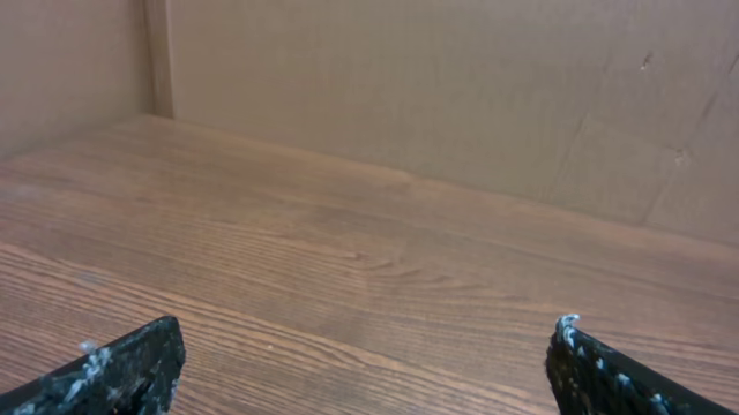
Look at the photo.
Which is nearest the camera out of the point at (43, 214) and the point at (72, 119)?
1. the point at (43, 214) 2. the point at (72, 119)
1
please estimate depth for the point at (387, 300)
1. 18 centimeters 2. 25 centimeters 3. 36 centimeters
3
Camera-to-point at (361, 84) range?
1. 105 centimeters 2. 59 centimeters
2
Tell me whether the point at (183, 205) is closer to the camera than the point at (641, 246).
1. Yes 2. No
1
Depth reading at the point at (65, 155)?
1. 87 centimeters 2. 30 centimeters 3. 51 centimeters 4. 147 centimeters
3
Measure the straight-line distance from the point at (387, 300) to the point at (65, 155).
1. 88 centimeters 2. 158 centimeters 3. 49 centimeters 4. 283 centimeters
3
